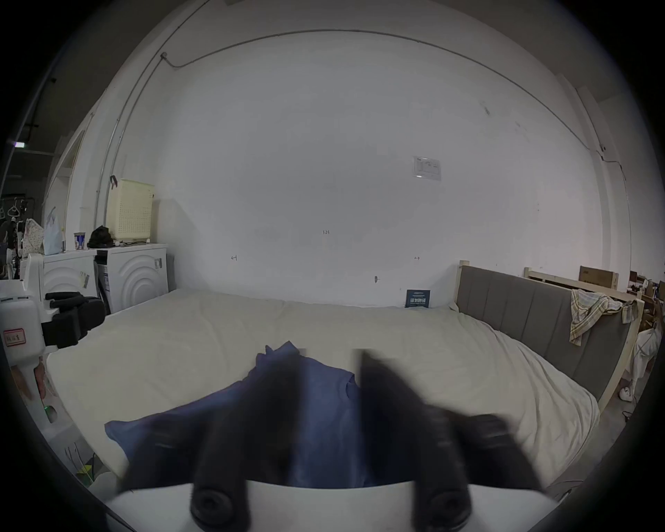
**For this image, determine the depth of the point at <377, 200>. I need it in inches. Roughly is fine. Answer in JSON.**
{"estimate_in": 47}

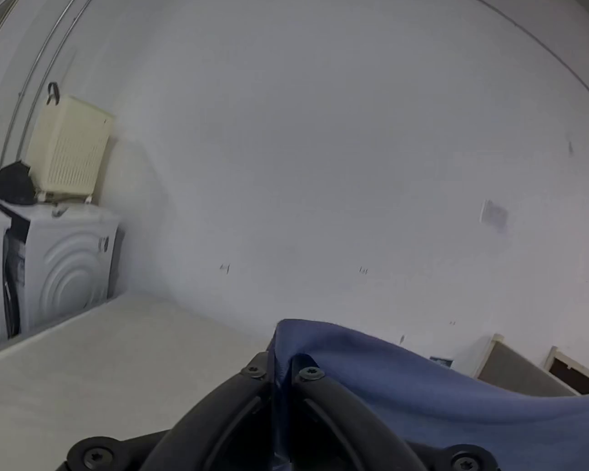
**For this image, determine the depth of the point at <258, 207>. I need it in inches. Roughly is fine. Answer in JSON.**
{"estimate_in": 47}

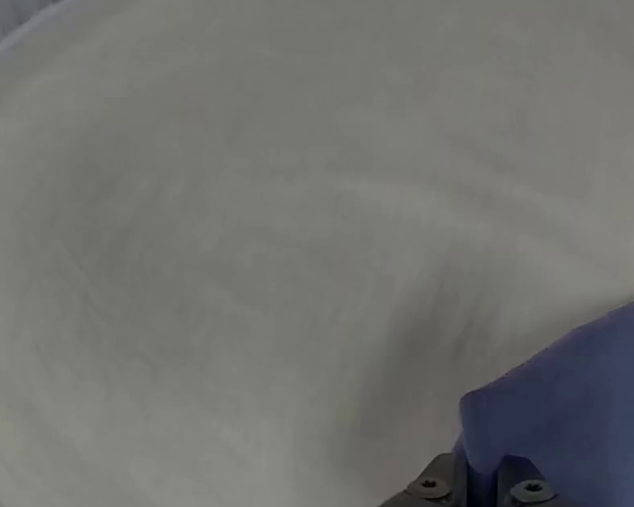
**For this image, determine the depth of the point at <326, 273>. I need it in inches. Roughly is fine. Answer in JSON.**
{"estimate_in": 10}

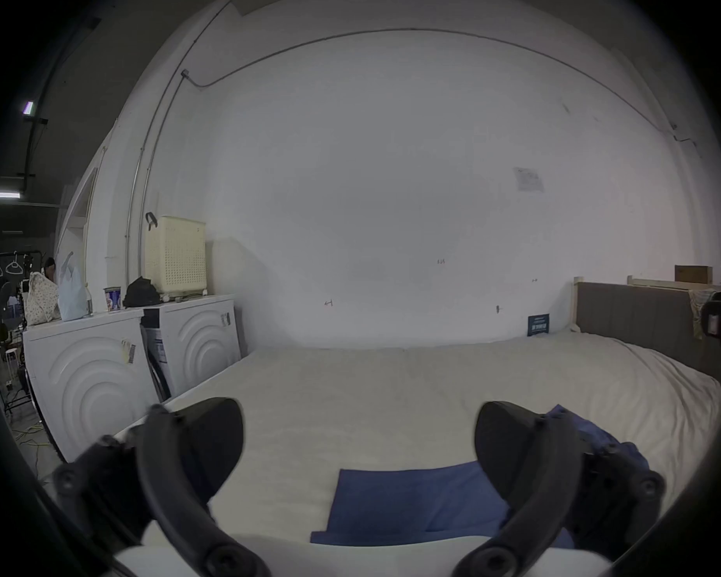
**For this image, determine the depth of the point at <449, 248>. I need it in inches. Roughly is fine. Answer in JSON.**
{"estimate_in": 45}

